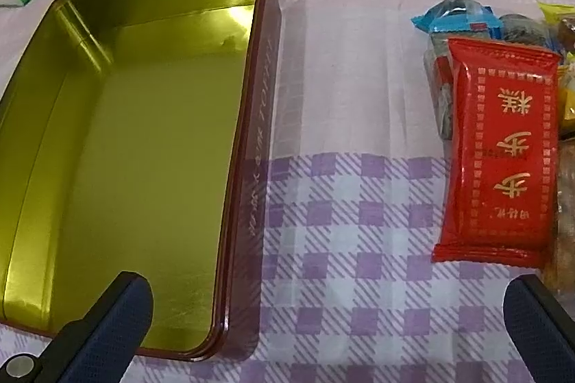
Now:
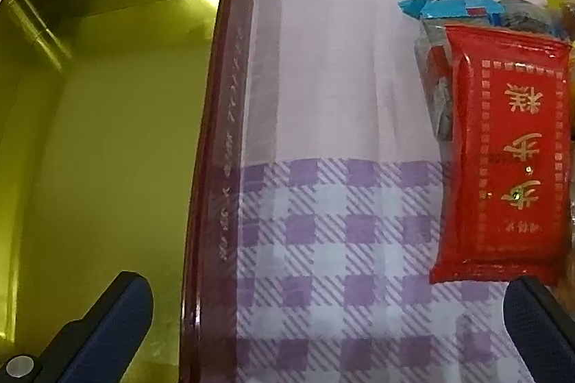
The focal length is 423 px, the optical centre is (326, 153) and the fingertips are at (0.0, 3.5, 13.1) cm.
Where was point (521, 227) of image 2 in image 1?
[512, 214]
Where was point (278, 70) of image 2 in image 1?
[303, 78]
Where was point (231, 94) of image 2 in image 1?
[262, 97]
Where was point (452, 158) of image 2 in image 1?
[453, 154]
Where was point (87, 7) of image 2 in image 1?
[127, 17]
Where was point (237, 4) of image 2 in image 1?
[268, 19]
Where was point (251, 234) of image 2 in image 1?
[276, 217]
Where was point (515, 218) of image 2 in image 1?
[506, 206]
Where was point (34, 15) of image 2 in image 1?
[79, 22]
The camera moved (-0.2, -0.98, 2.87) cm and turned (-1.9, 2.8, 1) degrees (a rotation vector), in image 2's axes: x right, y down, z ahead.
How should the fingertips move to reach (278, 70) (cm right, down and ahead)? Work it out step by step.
In image 1: (303, 78)
Lens distortion: small
Without the rotation = (303, 78) rotated by (1.9, -2.8, -1) degrees = (281, 64)
Parallax in y = 64 - 70 = -6 px, too small to triangulate
Depth by eye ≈ 22.0 cm
Right of the camera = (x - centre x) × depth / focal length = (278 - 326) × 22.0 / 423 = -2.5 cm
Down from the camera = (y - centre y) × depth / focal length = (70 - 153) × 22.0 / 423 = -4.3 cm
From the fingertips = (right, down, depth) - fingertips = (-2.5, -4.3, 22.0) - (0.0, 3.5, 13.1) = (-2.5, -7.8, 8.9) cm
Between the fingers? no
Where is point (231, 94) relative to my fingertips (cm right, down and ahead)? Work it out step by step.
In image 1: (262, 97)
Lens distortion: small
Without the rotation = (262, 97) rotated by (1.9, -2.8, -1) degrees = (239, 83)
Parallax in y = 83 - 94 = -11 px
Pixels from centre = 83 - 153 = -70 px
Depth = (focal length × move down - pixels from centre × move ahead) / parallax = (423 × (-0.98) - (-70) × 2.87) / (-11) = (-414.54 - (-200.9)) / (-11) = -213.64 / (-11) = 19.4 cm
Right of the camera = (x - centre x) × depth / focal length = (231 - 326) × 19.4 / 423 = -4.4 cm
Down from the camera = (y - centre y) × depth / focal length = (94 - 153) × 19.4 / 423 = -2.7 cm
From the fingertips = (right, down, depth) - fingertips = (-4.4, -2.7, 19.4) - (0.0, 3.5, 13.1) = (-4.4, -6.2, 6.3) cm
Between the fingers? no
